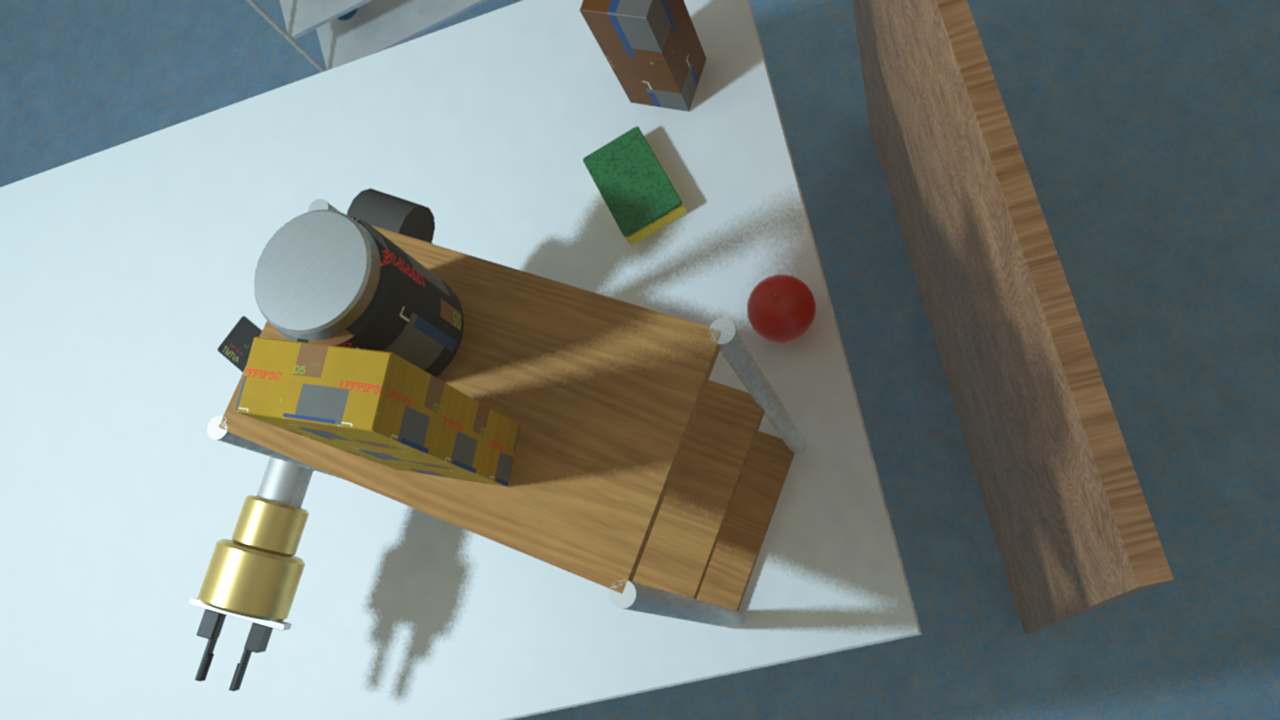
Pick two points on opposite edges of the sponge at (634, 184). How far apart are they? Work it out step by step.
Physical size ≈ 7.3 cm
Edges: (605, 202), (662, 169)
Size in pixels = √((662 - 605)² + (202 - 169)²) = 66 px
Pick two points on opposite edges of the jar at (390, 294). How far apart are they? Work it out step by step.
Physical size ≈ 14.3 cm
Edges: (258, 262), (462, 312)
Size in pixels = √((462 - 258)² + (312 - 262)²) = 210 px
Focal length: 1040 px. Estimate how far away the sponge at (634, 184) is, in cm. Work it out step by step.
Distance from the camera = focal length × physical size / size in pixels = 1040 × 7.3 / 66 = 115.0 cm
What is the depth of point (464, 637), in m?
1.09
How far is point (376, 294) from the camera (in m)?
0.64
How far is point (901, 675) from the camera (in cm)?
152.9
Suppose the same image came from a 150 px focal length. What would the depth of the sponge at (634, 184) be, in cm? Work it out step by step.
Distance from the camera = focal length × physical size / size in pixels = 150 × 7.3 / 66 = 16.6 cm
